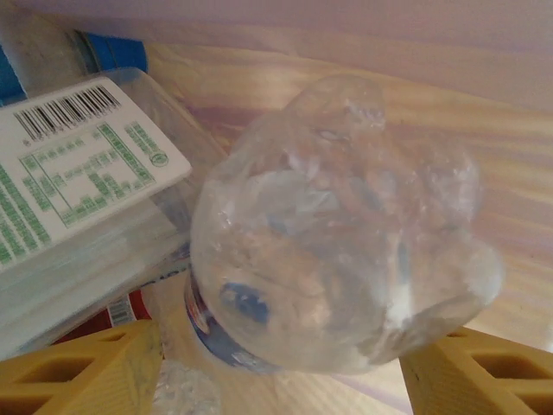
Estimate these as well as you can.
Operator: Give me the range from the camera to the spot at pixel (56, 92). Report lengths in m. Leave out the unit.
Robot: 0.110
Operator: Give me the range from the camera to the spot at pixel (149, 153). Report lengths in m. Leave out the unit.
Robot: 0.105
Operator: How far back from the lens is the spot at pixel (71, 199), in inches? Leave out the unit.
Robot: 3.7
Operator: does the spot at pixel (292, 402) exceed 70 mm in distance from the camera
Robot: yep
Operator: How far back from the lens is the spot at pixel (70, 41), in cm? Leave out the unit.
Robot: 12.6
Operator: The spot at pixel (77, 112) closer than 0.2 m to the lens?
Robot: yep
